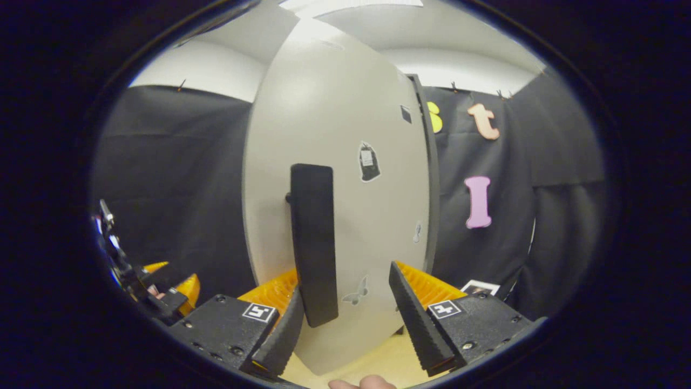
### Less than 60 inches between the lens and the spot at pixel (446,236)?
yes

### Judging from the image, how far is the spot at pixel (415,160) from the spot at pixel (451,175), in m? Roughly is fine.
Roughly 0.62 metres in a straight line.

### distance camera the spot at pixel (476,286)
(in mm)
The camera is 524 millimetres from the spot at pixel (476,286).

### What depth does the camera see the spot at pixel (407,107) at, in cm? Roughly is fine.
It's roughly 30 centimetres from the lens.

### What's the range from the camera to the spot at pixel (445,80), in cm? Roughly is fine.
It's roughly 73 centimetres from the lens.

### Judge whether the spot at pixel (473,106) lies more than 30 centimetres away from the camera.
yes

